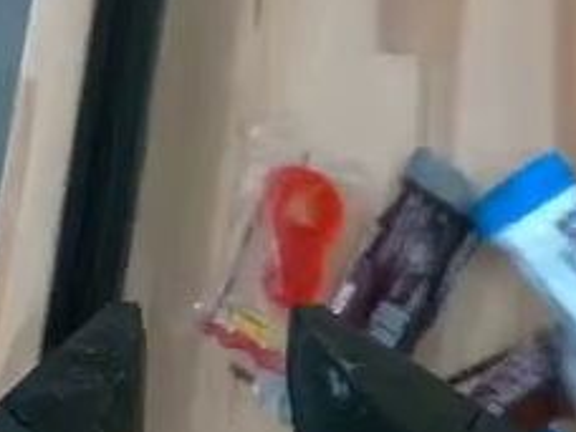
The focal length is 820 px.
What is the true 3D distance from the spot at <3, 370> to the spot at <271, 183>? Roughly 0.10 m
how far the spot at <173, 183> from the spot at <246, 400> Roughly 0.07 m
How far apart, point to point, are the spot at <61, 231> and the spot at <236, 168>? Roughly 0.06 m
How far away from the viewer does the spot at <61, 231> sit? Roughly 0.23 m
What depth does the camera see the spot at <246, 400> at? Roughly 0.25 m
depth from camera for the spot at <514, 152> Roughly 0.26 m
